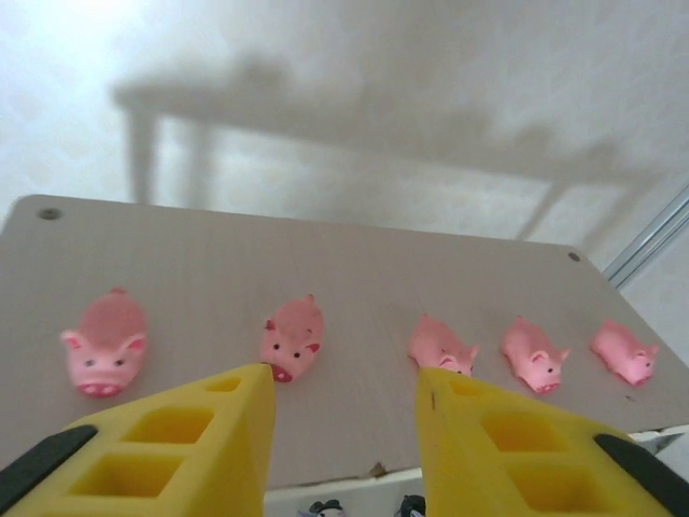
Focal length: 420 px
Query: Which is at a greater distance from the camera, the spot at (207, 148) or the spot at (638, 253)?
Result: It's the spot at (638, 253).
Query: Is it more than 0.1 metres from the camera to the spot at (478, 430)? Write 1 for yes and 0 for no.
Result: 0
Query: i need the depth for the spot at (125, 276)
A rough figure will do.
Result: 0.24 metres, roughly.
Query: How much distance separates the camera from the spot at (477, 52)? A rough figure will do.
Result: It's 0.42 metres away.
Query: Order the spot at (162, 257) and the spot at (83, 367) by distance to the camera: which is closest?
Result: The spot at (83, 367) is closest.
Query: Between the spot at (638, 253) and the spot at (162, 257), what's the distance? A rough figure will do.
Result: 0.80 metres
